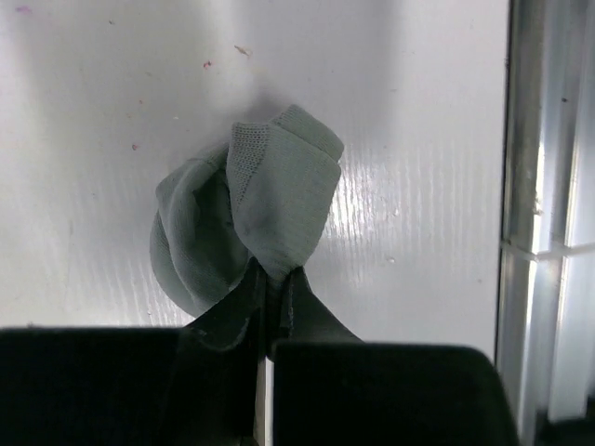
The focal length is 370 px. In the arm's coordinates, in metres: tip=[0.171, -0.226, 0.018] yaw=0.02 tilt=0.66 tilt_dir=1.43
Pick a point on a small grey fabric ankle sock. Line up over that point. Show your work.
Small grey fabric ankle sock: pixel (261, 206)
Going straight down, the gripper lands at: (279, 259)
Gap right in the image ≈ -0.007 m
Gap up in the image ≈ 0.030 m
Image right, in the arm's axes = (cos(yaw), sin(yaw)) = (cos(0.02), sin(0.02)) = (1.000, 0.020)
Image up, in the arm's axes = (-sin(yaw), cos(yaw)) = (-0.020, 1.000)
Move = gap right × image right + gap up × image up = -0.007 × (1.000, 0.020) + 0.030 × (-0.020, 1.000) = (-0.008, 0.030) m
Goal = tip + move = (0.171, -0.226) + (-0.008, 0.030) = (0.163, -0.196) m
Distance to move = √((-0.008)² + 0.030²) = 0.031 m
Lined up to begin with (within 0.02 m)? 0.031 ≥ 0.02, so no
